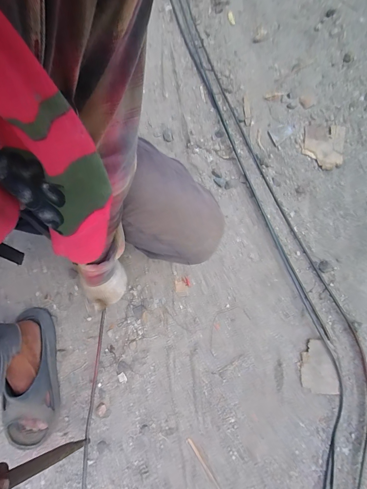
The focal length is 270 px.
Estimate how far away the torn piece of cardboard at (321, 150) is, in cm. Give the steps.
Opposite edges: (323, 124), (323, 170)
Real size: about 12.0 cm
Size in the image = 170 - 124 = 46 px
Distance from the camera = focal length * real size / size in the image = 270 * 12.0 / 46 = 70.4 cm
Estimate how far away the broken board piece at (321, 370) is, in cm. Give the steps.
Opposite edges: (318, 339), (318, 394)
Real size: about 11.5 cm
Size in the image = 394 - 339 = 55 px
Distance from the camera = focal length * real size / size in the image = 270 * 11.5 / 55 = 56.5 cm
